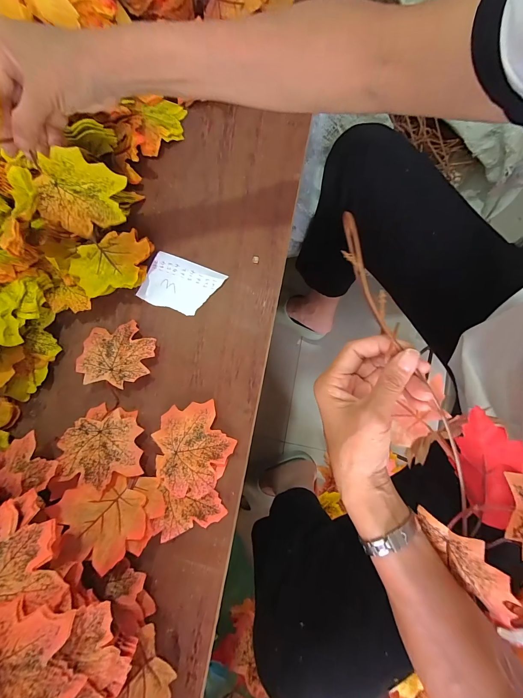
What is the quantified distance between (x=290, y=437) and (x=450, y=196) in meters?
0.598

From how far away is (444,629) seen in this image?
0.216m

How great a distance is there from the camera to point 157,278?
38.1 centimetres

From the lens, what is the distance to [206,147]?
42.3cm

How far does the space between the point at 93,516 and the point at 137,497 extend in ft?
0.139

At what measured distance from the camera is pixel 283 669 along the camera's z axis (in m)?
0.232

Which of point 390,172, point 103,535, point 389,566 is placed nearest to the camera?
point 389,566

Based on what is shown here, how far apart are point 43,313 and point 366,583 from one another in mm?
445

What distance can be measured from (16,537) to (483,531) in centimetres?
38.6

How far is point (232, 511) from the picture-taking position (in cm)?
31.1

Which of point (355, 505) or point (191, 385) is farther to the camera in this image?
point (191, 385)

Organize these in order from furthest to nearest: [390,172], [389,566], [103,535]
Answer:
[390,172]
[103,535]
[389,566]

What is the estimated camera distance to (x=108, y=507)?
30.5 centimetres

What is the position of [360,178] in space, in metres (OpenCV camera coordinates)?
(0.121, -0.209, 0.373)

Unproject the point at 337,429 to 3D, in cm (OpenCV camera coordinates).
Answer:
(5.9, 6.3, 23.6)

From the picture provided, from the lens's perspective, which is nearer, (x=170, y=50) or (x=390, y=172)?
(x=170, y=50)

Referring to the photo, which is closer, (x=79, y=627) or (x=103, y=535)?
(x=79, y=627)

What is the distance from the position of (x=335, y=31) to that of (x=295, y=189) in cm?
16.2

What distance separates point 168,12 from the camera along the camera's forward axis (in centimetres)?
45.4

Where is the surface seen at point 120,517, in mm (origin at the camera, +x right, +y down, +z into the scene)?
(-140, 167, 300)

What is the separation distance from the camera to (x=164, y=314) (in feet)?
1.215

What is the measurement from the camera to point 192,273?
375 millimetres

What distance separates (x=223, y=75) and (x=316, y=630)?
0.457 meters
